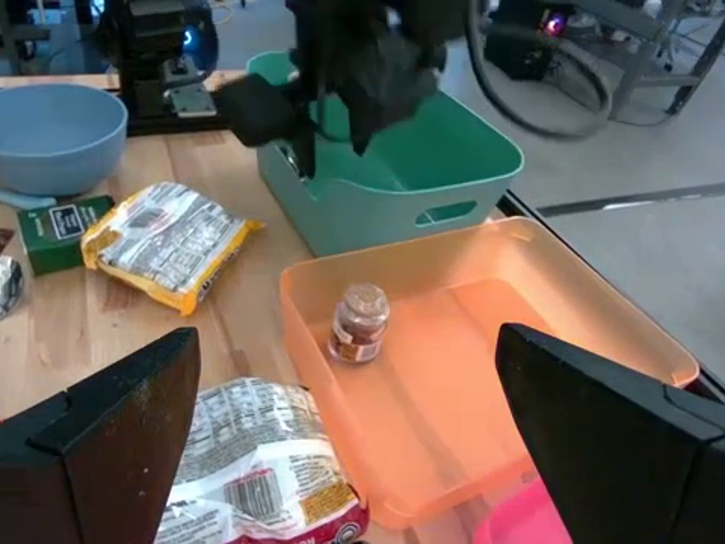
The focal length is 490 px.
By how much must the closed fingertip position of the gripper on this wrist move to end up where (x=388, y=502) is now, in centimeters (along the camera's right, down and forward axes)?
(1.5, 11.3, 17.3)

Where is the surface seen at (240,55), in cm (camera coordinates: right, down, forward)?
(-75.0, -133.5, 295.3)

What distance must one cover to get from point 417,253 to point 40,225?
319mm

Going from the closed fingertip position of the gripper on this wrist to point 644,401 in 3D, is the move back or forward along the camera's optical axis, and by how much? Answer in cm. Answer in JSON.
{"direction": "back", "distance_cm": 3.6}

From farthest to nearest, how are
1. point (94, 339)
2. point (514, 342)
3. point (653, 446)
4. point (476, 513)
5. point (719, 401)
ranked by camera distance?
point (719, 401) → point (94, 339) → point (476, 513) → point (514, 342) → point (653, 446)

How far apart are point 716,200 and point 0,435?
314.0 centimetres

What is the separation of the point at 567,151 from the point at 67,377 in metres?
2.830

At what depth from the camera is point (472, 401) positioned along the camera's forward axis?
388 mm

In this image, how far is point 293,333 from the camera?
354 mm

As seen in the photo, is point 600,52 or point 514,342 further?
point 600,52

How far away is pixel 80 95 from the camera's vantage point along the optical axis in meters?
0.496

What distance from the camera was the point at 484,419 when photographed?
0.378 m

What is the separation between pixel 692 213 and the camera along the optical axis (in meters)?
2.467

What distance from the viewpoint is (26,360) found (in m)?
0.334

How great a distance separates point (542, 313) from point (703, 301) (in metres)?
1.896

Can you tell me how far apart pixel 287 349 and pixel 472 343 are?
15.9 cm

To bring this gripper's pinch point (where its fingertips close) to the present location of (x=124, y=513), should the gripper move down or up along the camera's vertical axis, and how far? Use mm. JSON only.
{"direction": "down", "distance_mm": 18}

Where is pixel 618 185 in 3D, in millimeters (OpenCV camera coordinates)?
(1264, -433, 2562)

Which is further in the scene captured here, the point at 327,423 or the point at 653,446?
the point at 327,423

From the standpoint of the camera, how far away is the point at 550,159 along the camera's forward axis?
2.636 metres

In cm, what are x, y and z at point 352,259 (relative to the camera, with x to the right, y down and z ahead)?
(-0.9, -1.0, 38.6)

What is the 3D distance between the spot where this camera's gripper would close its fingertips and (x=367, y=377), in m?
0.283

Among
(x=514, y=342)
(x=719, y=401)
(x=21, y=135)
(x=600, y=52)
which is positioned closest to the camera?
(x=514, y=342)

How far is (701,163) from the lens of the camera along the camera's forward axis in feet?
9.459

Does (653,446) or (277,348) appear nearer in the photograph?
(653,446)

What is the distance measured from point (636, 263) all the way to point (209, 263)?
210.4 centimetres

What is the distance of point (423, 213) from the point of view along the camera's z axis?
416mm
